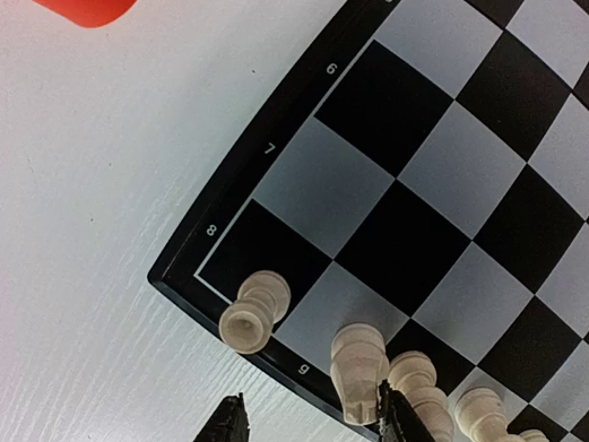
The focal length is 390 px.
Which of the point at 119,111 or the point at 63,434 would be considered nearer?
the point at 119,111

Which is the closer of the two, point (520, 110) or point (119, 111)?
point (520, 110)

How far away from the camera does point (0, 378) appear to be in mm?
163

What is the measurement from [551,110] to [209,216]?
118mm

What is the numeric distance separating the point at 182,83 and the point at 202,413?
132 mm

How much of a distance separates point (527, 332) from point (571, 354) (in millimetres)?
24

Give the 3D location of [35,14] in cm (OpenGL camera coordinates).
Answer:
(-12.4, 9.7, -13.8)

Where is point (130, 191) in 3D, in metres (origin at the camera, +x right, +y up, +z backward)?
(-0.063, 0.011, -0.140)

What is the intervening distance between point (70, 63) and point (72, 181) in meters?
0.051

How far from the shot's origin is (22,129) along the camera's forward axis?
5.68 inches

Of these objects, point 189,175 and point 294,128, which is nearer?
point 294,128

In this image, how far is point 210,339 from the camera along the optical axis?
143mm

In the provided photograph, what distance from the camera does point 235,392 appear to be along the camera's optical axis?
14.5 centimetres

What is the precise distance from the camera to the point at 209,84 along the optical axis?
0.435ft

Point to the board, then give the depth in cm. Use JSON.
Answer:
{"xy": [445, 170], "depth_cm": 11.2}

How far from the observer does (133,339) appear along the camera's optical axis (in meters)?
0.147

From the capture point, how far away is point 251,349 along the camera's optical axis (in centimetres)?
9.3

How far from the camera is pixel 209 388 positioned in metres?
0.146
